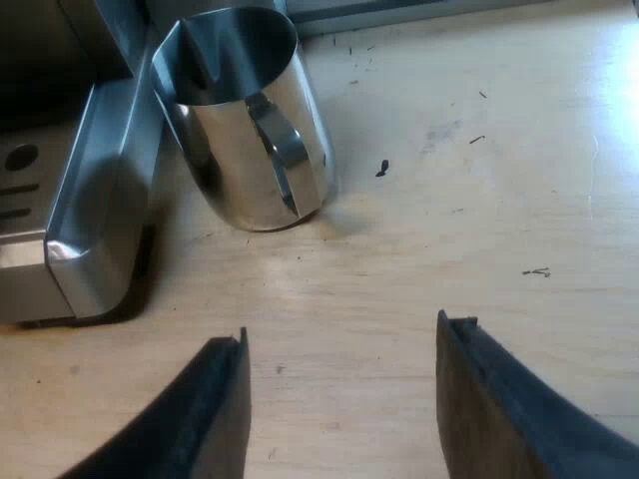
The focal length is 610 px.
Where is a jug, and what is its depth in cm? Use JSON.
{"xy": [250, 130], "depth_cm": 27.3}
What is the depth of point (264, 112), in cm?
26.8
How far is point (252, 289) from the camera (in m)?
0.318
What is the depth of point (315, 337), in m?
0.295
